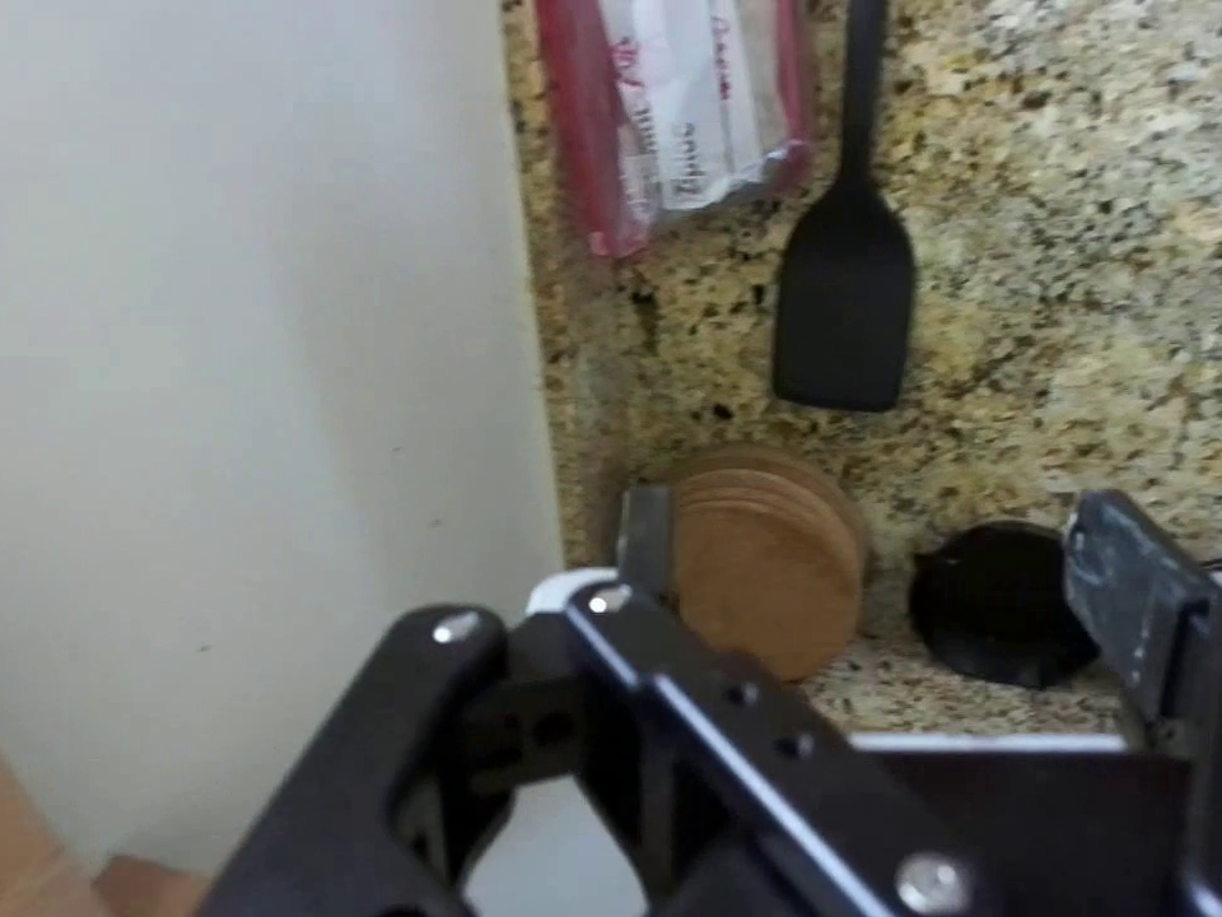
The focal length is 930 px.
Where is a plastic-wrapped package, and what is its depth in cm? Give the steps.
Pixel: (680, 74)
Opposite edges: (556, 131), (809, 92)
Size in pixels = sqrt((809 - 556)**2 + (131 - 92)**2) = 256 px
True size ~ 16.6 cm
Distance from the camera = focal length * true size / size in pixels = 930 * 16.6 / 256 = 60.3 cm
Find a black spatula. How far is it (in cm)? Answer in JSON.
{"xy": [849, 259], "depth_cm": 66.7}
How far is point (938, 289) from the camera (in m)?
0.663
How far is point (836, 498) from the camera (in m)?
0.733
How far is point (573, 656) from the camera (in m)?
0.116
